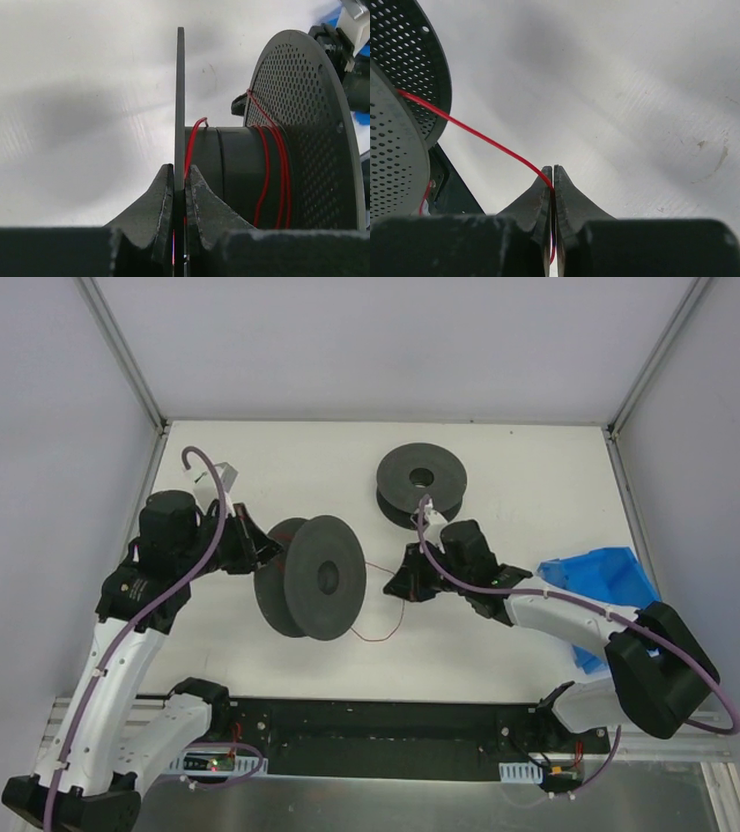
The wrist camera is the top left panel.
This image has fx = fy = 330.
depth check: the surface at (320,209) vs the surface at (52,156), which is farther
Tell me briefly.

The surface at (52,156), by depth.

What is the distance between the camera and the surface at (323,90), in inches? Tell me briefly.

About 5.7 inches from the camera.

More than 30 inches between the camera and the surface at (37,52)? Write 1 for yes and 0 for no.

0

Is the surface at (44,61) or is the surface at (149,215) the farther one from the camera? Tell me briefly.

The surface at (44,61), it's more distant.

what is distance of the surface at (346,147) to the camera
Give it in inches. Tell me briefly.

I'd say 4.9 inches.

